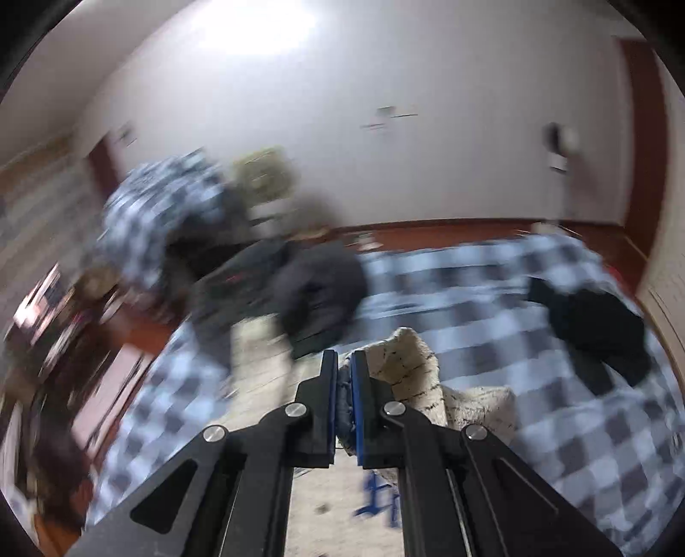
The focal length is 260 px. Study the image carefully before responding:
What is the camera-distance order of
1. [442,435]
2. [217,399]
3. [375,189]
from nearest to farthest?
1. [442,435]
2. [217,399]
3. [375,189]

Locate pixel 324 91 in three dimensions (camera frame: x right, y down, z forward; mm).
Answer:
(-132, -1483, 1543)

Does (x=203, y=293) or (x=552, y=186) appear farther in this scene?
(x=552, y=186)

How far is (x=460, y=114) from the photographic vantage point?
4.896 feet

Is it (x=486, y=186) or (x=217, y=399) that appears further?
(x=486, y=186)

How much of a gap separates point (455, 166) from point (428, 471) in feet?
7.162

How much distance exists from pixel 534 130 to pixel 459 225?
3.637ft

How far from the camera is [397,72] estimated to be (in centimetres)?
137.9

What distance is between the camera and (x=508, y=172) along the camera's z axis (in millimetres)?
1662

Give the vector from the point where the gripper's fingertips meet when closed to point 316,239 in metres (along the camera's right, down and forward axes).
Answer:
(-0.216, -0.467, 2.022)

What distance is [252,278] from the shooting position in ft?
2.848

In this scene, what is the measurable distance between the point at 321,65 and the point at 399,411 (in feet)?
7.061

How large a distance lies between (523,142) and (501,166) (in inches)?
12.02

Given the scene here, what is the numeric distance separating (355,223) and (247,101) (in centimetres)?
141.5

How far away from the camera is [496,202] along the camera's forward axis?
73.25 inches

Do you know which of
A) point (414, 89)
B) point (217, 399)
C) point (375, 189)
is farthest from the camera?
point (375, 189)

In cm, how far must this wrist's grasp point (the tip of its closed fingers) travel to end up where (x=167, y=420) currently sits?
76.9

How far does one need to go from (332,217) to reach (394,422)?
227.1 centimetres

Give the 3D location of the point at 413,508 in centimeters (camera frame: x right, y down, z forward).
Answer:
(1.7, 5.3, 4.6)

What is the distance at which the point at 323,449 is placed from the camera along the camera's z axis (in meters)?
0.072

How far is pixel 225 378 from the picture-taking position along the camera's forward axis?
2.245 ft

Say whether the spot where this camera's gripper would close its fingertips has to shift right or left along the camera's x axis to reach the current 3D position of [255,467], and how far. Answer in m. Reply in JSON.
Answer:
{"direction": "left", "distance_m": 0.025}

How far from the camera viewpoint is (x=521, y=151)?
1514 mm

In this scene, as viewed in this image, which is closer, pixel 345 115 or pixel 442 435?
pixel 442 435

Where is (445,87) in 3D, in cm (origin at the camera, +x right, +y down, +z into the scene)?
(75.2, -148.4, 137.7)

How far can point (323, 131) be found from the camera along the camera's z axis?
1.760m

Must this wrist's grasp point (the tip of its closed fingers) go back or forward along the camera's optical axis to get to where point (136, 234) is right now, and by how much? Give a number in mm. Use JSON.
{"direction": "forward", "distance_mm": 1021}
